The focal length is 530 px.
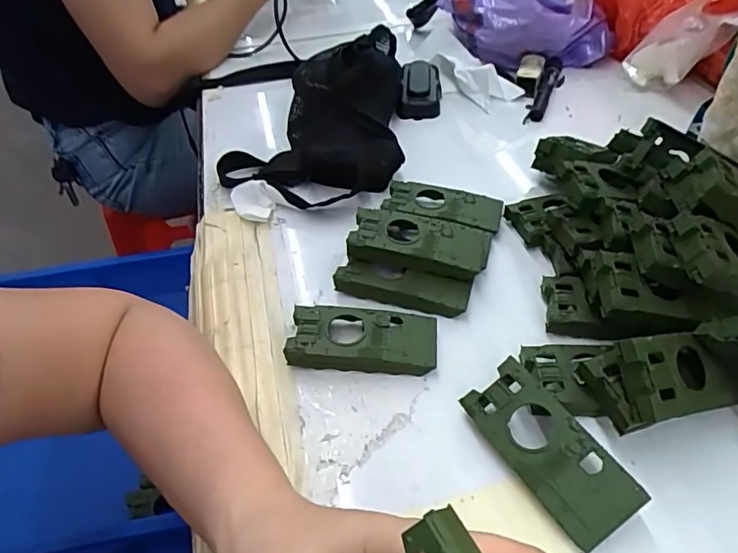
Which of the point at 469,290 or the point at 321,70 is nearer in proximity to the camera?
the point at 469,290

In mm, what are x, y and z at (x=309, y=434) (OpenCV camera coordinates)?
(-38, 102, 342)

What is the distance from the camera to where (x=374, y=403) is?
35.4 cm

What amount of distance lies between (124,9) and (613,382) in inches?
26.55

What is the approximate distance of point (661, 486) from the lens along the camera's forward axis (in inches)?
12.14

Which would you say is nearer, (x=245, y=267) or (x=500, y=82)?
(x=245, y=267)

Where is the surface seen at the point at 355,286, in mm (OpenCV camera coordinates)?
(-10, 8, 412)

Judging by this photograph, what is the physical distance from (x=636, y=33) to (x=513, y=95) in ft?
0.59

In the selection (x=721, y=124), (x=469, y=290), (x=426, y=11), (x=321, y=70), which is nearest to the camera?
(x=469, y=290)

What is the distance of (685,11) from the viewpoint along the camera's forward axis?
22.72 inches

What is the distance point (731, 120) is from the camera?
46.1cm

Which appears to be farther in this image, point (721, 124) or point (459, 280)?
point (721, 124)

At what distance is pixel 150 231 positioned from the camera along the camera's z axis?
112.4cm

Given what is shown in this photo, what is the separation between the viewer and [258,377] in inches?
14.43

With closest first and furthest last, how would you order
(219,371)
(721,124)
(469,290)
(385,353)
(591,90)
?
(219,371) → (385,353) → (469,290) → (721,124) → (591,90)

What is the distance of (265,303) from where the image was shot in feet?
1.37

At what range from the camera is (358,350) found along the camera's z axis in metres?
0.36

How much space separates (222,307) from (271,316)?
0.04m

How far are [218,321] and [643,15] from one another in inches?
24.37

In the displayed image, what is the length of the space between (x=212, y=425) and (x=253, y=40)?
0.66m

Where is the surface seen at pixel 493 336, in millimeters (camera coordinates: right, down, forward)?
(91, 44, 389)

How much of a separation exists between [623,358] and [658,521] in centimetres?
9.1

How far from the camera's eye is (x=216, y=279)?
16.98 inches
